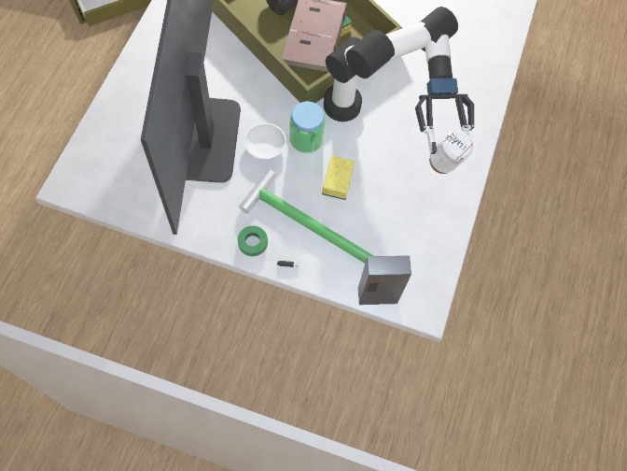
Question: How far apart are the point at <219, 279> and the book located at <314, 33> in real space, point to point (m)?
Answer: 1.02

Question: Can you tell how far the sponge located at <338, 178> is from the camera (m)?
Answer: 1.57

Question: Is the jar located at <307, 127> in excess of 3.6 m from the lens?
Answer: no

